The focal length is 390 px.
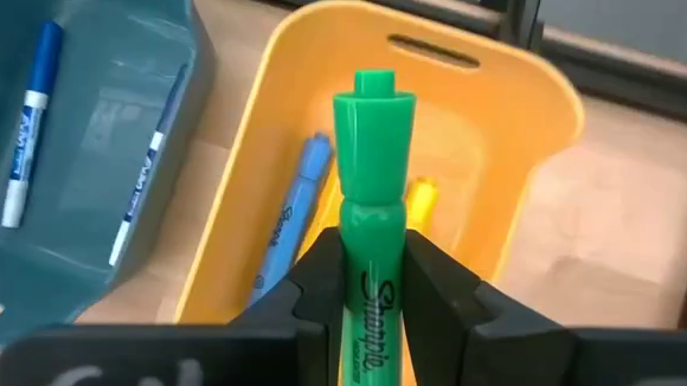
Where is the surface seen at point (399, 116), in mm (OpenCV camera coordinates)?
(14, -19, 93)

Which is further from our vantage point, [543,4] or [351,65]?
[543,4]

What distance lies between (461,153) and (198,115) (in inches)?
6.61

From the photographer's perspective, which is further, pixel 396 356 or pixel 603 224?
pixel 603 224

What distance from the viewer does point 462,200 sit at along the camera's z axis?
24.0 centimetres

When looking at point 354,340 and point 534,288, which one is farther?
point 534,288

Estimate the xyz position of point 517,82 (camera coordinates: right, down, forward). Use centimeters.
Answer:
(8.1, -5.2, 17.9)

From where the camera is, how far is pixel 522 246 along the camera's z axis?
0.793 ft

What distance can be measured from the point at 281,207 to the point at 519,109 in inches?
5.60

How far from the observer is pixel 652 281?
8.98 inches

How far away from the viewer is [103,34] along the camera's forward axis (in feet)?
0.82

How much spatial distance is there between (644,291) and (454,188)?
0.409ft

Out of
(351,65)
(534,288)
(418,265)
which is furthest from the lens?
(534,288)

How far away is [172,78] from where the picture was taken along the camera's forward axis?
247 mm

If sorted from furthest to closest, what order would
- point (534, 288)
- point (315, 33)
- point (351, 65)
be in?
1. point (534, 288)
2. point (351, 65)
3. point (315, 33)

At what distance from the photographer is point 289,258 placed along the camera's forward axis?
22.9 cm

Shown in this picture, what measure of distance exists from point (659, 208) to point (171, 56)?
0.32m

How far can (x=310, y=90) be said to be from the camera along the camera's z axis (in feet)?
0.75

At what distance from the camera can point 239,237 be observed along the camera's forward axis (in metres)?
0.20

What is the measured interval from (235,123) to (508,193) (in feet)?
0.56

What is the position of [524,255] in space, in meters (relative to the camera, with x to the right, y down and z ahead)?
(0.113, 0.039, 0.241)

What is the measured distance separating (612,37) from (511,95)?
0.11 m

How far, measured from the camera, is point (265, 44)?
0.25 m
